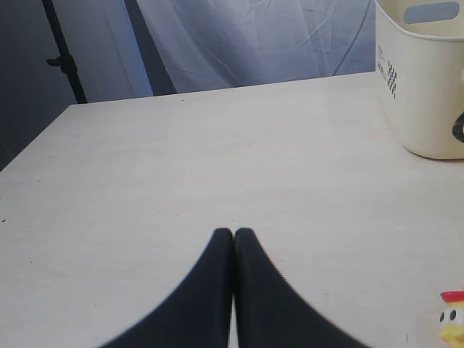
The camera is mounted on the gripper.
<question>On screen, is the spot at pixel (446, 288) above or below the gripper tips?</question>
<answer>below</answer>
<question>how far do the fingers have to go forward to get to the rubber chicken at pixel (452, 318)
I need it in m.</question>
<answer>0.104 m</answer>
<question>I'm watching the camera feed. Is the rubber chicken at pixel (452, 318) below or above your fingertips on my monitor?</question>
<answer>below</answer>
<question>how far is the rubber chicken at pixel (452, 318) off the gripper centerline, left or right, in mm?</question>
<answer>right: 159 mm</answer>
